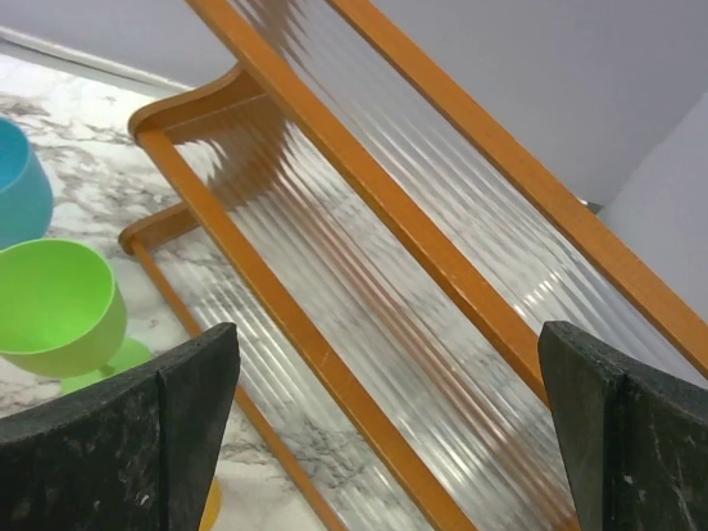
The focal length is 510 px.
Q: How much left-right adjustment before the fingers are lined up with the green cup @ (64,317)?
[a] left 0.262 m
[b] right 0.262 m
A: a
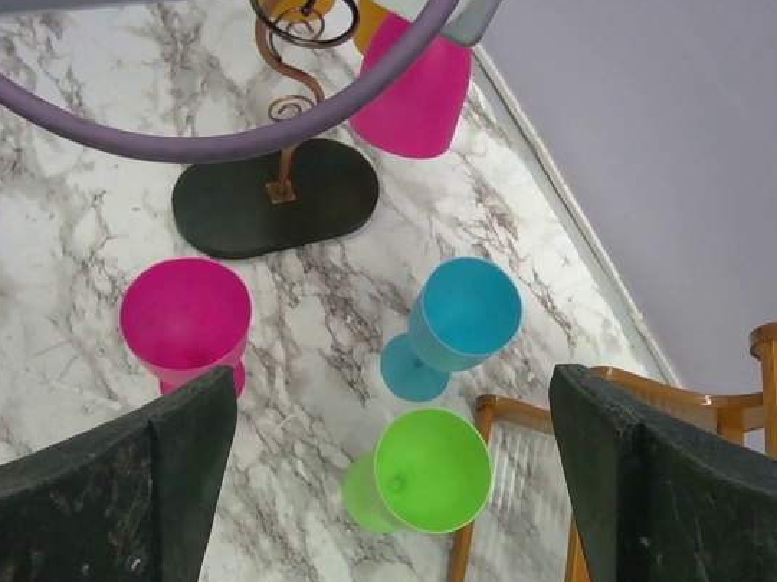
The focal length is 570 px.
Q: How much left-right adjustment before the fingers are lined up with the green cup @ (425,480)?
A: right 0.013 m
